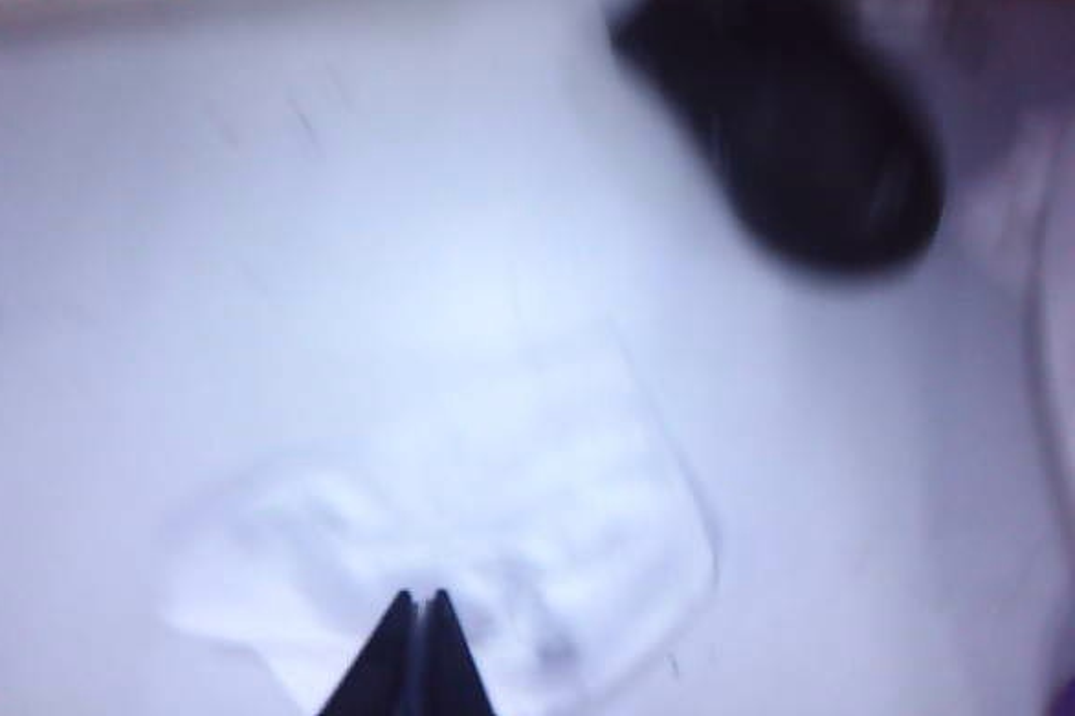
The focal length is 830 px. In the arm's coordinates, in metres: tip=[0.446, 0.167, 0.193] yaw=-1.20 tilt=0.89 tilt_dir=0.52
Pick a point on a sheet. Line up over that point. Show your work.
Sheet: pixel (470, 568)
Where the gripper would land: (568, 575)
Gap right in the picture ~ -0.029 m
Gap up in the picture ~ 0.002 m
Picture right, in the arm's axes = (cos(yaw), sin(yaw)) = (cos(-1.20), sin(-1.20)) = (0.362, -0.932)
Picture up, in the arm's axes = (-sin(yaw), cos(yaw)) = (0.932, 0.362)
Move = gap right * picture right + gap up * picture up = -0.029 * (0.362, -0.932) + 0.002 * (0.932, 0.362) = (-0.009, 0.028) m
Goal = tip + move = (0.446, 0.167) + (-0.009, 0.028) = (0.437, 0.195) m
Length of the move = sqrt((-0.009)**2 + 0.028**2) = 0.029 m
Lined up to begin with (within 0.02 m)? 0.029 >= 0.02, so no
